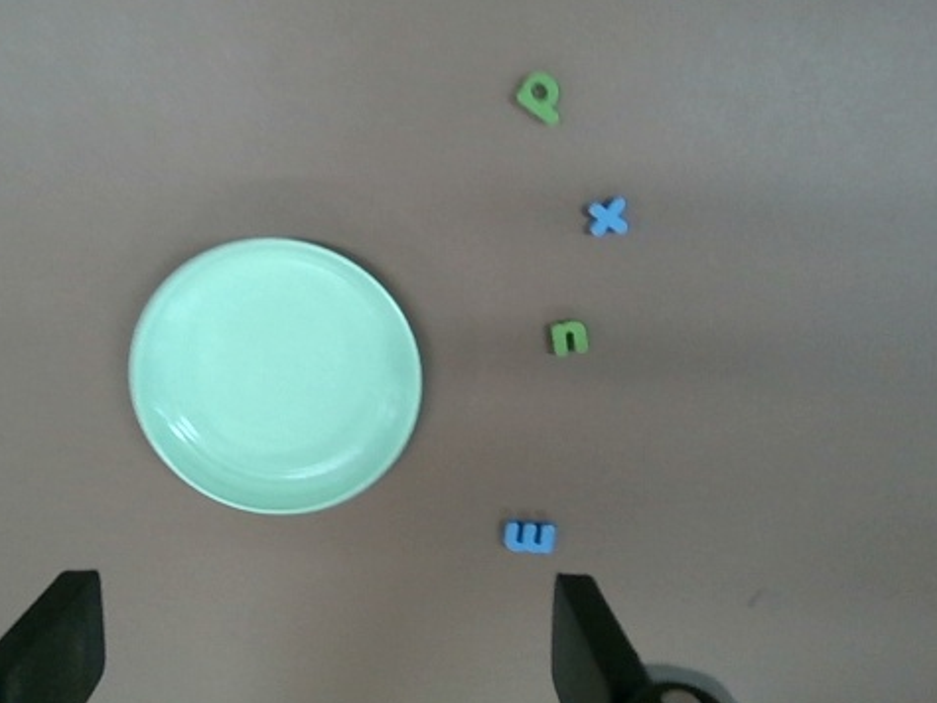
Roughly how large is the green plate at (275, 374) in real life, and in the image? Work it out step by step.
Physical span ≈ 20.2 cm
Edge pixels: (172, 273), (377, 478)
Span in pixels = √((377 - 172)² + (478 - 273)²) = 290 px
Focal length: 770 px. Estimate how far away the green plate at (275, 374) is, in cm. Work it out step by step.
Depth = focal length · physical span / span in pixels = 770 · 20.2 / 290 = 53.6 cm
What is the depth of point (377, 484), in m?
0.58
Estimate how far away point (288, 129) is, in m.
0.51
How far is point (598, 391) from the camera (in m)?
0.56
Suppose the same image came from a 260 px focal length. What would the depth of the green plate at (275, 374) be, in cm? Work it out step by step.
Depth = focal length · physical span / span in pixels = 260 · 20.2 / 290 = 18.1 cm
